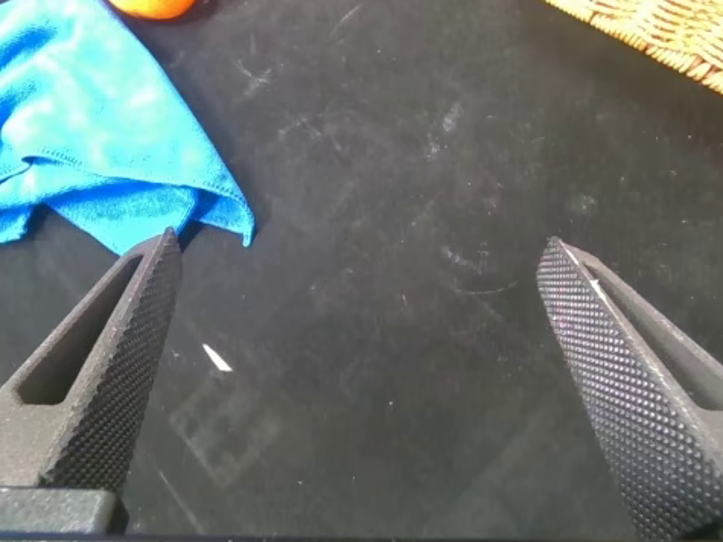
The camera depth at the surface at (504, 475) is twenty-three centimetres.
Along the camera's viewing axis, the surface at (233, 328) is twenty-seven centimetres out.
The estimated distance from the surface at (12, 178) to the surface at (233, 328) is seventeen centimetres.
